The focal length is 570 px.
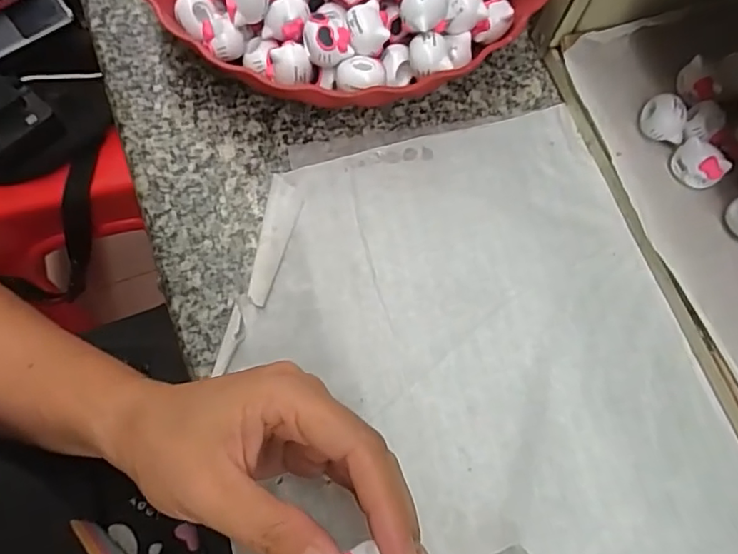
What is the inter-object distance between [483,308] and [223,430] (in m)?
0.15

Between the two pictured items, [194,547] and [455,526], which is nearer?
[455,526]

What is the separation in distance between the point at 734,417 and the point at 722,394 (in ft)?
0.04

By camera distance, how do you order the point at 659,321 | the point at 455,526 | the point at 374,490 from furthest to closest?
the point at 659,321
the point at 455,526
the point at 374,490

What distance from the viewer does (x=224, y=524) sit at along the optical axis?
176 millimetres

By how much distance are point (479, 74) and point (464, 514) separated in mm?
244

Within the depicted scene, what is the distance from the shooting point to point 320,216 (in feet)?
1.00

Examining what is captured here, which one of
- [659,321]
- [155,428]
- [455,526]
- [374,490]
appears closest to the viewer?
[374,490]

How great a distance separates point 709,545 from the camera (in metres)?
0.26

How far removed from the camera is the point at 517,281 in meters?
0.29

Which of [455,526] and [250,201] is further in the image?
[250,201]

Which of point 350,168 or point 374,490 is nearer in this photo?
point 374,490

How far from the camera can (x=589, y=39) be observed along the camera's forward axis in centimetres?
31.2

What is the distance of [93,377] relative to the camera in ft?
0.75

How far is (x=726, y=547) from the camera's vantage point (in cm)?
26.0

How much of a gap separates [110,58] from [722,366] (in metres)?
0.37

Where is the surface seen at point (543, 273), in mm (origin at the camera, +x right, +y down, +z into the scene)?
(91, -2, 297)

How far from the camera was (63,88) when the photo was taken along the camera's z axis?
23.96 inches

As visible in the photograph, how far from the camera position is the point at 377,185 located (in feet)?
1.01

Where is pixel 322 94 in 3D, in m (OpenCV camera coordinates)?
(-0.023, -0.089, 0.276)

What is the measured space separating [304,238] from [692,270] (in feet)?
0.65

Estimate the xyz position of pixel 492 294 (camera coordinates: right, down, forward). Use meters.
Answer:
(0.064, 0.009, 0.293)

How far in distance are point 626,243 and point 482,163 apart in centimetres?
8.9
